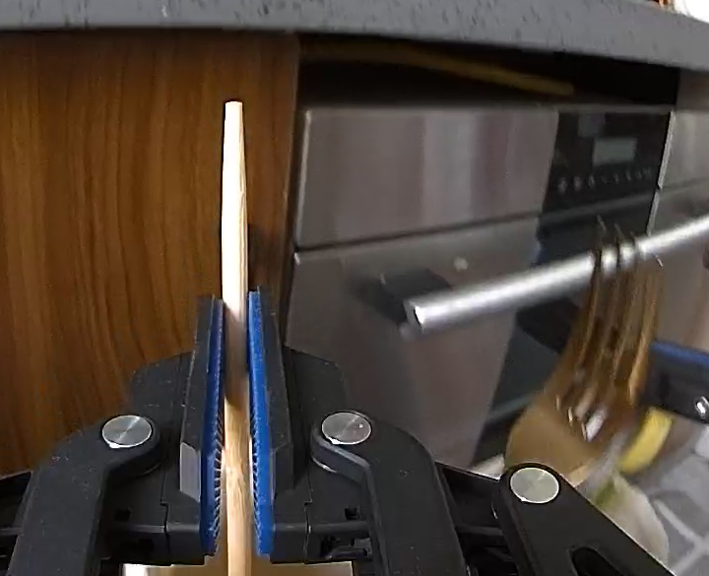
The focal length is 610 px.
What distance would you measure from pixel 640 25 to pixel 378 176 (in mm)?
233

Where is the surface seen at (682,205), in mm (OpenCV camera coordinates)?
(354, -68, 577)

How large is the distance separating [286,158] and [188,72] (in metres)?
0.07

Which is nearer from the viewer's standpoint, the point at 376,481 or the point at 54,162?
the point at 376,481

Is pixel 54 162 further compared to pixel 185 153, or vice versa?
pixel 185 153

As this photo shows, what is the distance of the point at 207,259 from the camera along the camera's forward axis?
0.29 meters

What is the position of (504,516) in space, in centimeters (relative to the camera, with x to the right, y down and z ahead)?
(2.0, 3.0, 7.5)

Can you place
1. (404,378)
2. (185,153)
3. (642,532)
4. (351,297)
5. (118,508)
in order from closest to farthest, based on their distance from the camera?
(118,508)
(642,532)
(185,153)
(351,297)
(404,378)

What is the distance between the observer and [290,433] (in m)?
0.09

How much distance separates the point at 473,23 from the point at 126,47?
0.17 m

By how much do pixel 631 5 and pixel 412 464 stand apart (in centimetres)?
39.5

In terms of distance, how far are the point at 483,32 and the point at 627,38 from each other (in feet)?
0.49

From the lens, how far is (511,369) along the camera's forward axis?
0.50 m

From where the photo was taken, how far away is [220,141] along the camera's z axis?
0.880 feet

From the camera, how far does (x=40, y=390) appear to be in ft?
0.90

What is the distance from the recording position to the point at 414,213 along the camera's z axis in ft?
1.17

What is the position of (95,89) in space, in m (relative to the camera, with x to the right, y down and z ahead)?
(-0.107, -0.081, 0.225)

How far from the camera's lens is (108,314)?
0.904 feet

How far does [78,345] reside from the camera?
27.4 centimetres

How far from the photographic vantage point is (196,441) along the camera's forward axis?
83mm

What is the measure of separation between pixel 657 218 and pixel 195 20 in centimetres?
50.0

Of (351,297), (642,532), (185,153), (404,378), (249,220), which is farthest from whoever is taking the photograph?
(404,378)

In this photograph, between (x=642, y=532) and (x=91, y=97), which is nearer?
(x=642, y=532)
